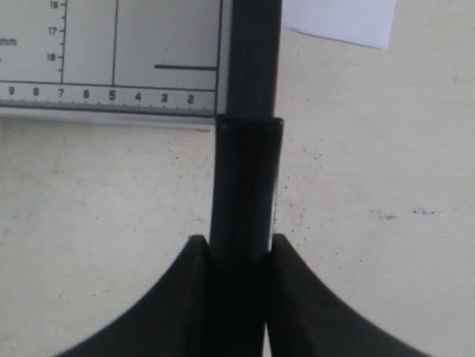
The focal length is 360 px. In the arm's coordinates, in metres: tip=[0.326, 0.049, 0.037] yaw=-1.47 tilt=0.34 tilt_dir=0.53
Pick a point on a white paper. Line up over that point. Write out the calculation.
White paper: at (357, 21)
Going straight down, the gripper lands at: (235, 260)
Offset right in the image: about 0.044 m
Offset up in the image: about 0.092 m
Image right, in the arm's axes = (cos(yaw), sin(yaw)) = (cos(-1.47), sin(-1.47)) = (0.101, -0.995)
Image up, in the arm's axes = (-sin(yaw), cos(yaw)) = (0.995, 0.101)
Move = offset right * image right + offset up * image up = 0.044 * (0.101, -0.995) + 0.092 * (0.995, 0.101) = (0.096, -0.034) m
Target = tip + move = (0.326, 0.049) + (0.096, -0.034) = (0.422, 0.015) m
Distance to move = sqrt(0.096^2 + (-0.034)^2) = 0.102 m
Lined up before the move (within 0.02 m)? 0.102 >= 0.02, so no
